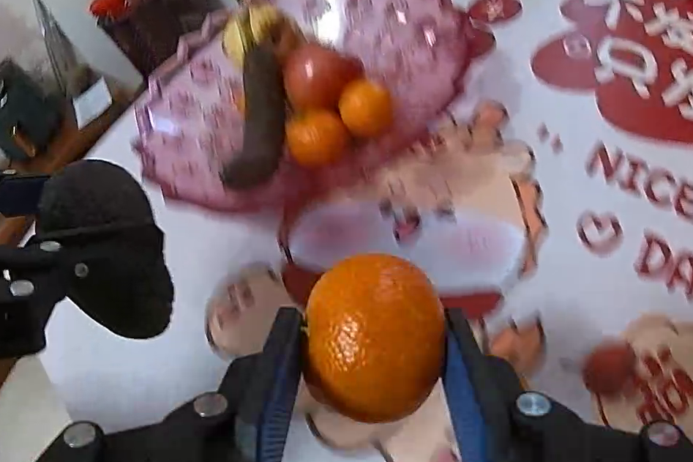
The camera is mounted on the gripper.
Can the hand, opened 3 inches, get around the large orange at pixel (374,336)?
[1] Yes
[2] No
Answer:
[1] Yes
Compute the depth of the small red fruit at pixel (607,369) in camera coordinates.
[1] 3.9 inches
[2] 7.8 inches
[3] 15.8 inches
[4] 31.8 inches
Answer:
[2] 7.8 inches
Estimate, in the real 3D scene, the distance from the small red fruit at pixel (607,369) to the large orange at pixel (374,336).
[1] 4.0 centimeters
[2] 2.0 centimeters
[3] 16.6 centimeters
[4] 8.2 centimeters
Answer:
[3] 16.6 centimeters
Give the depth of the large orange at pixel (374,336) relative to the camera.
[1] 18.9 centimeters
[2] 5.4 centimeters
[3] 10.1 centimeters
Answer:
[3] 10.1 centimeters
